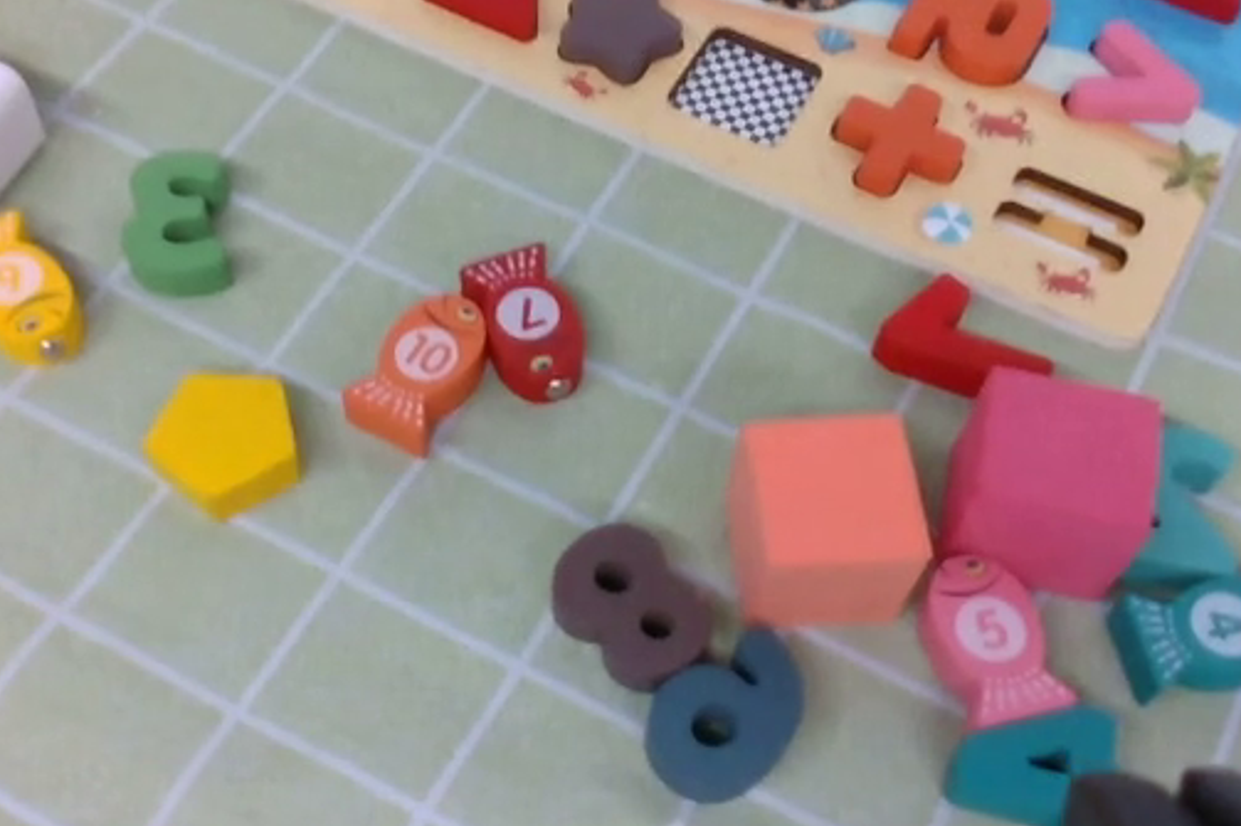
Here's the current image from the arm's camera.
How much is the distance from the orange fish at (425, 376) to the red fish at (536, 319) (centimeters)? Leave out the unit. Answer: 3.0
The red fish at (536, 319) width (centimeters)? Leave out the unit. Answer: 2.2
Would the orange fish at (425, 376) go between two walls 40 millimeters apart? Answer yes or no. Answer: Yes.
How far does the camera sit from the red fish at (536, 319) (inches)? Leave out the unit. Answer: 14.0
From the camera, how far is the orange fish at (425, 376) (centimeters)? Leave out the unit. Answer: 34.8
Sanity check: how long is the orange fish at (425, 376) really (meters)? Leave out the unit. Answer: 0.040
